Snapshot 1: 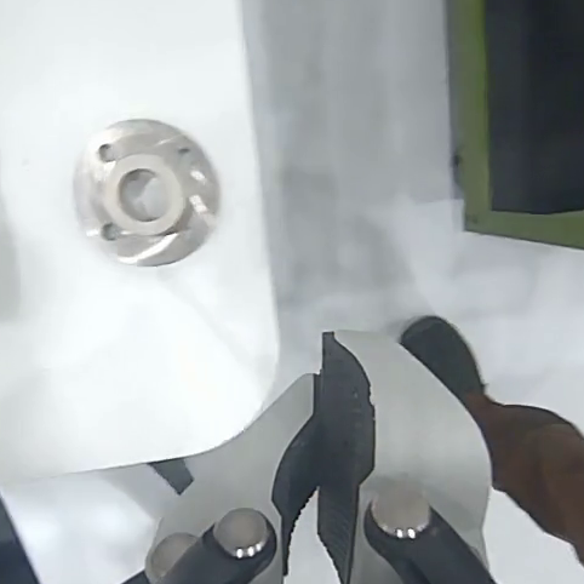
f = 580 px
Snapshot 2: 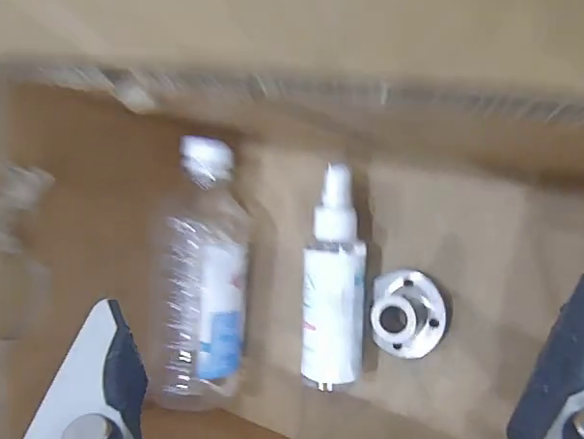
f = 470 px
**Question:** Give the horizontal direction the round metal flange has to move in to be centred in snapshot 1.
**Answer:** right

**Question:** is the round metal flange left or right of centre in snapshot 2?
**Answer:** right

